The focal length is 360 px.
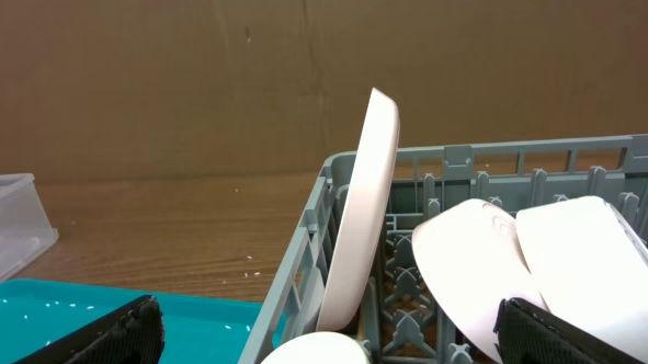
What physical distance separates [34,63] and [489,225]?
2.715 ft

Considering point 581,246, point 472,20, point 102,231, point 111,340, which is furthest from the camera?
point 102,231

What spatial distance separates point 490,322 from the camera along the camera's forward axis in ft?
0.657

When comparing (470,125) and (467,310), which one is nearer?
(467,310)

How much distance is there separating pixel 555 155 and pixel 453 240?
279 mm

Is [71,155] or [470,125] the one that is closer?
[470,125]

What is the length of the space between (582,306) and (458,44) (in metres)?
0.437

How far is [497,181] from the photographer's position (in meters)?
0.402

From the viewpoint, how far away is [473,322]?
0.665 feet

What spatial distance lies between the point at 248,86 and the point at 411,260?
0.409 meters

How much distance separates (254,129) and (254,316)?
0.386m

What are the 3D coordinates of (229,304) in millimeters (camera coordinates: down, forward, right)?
(119, 346, -92)

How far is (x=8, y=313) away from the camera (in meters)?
0.397

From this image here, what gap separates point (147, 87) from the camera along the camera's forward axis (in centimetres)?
64.9

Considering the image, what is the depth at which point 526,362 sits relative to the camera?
0.266 feet

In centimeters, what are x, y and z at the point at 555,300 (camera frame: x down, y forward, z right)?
(6.5, 18.8, 12.6)

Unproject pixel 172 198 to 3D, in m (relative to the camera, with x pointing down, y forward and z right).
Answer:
(0.030, 0.632, -0.267)

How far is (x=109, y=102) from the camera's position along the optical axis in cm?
68.0

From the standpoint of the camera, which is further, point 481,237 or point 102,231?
point 102,231

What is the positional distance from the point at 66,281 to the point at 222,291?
0.720 ft

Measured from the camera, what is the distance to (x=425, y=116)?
0.578 meters

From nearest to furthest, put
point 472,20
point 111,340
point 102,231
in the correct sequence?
point 111,340 < point 472,20 < point 102,231

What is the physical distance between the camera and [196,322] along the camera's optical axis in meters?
0.347
